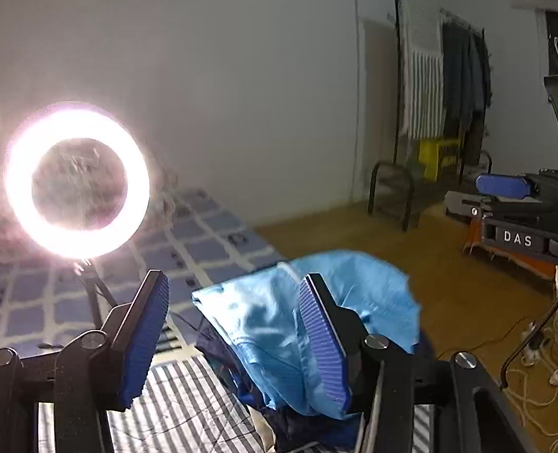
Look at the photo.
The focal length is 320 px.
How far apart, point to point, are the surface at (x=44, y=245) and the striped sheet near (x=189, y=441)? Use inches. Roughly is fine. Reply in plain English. Around 17 in.
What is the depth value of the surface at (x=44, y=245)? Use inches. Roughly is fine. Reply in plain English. Estimated at 18 in.
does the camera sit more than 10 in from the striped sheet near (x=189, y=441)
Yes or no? yes
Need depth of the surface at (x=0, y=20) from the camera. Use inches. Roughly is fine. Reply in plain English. Roughly 28 in from the viewpoint.
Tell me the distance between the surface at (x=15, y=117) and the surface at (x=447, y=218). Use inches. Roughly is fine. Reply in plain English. That's roughly 90 in.
